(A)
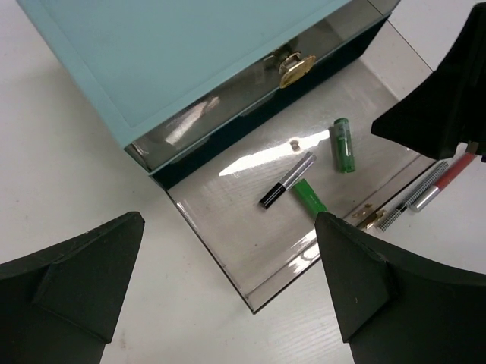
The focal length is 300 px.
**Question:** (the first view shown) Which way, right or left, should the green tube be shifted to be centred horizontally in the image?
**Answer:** left

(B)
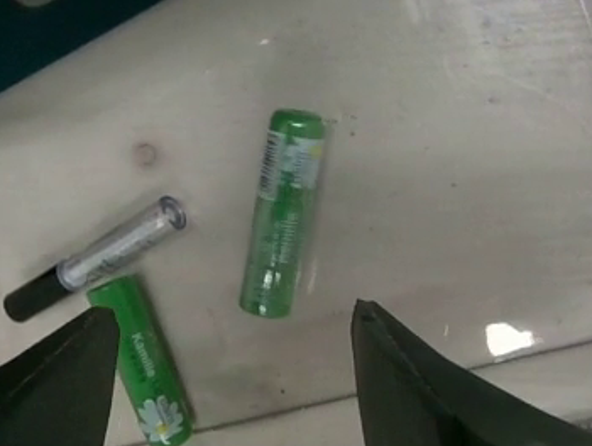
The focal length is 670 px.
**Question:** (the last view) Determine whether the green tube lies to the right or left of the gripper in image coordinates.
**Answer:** left

